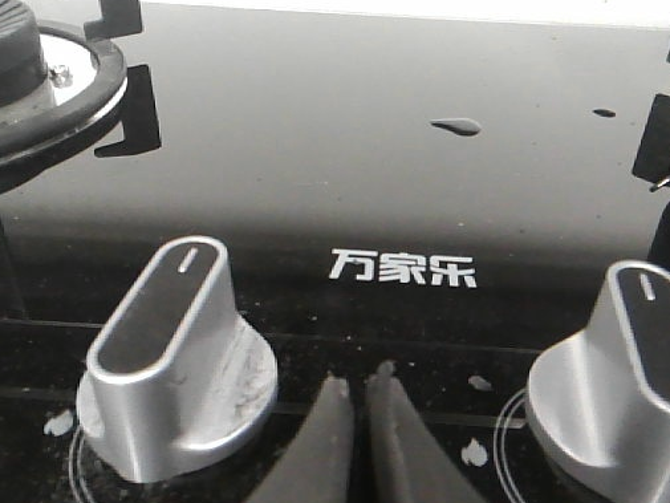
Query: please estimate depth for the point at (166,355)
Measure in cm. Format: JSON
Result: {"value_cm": 12.0}
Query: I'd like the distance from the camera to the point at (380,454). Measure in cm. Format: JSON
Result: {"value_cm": 8.9}
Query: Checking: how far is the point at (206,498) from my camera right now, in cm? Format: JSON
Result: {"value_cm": 14.3}
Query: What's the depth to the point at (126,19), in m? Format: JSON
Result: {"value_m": 0.340}
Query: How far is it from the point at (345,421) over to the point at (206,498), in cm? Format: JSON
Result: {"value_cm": 6.2}
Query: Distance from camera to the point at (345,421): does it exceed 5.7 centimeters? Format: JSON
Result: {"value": true}
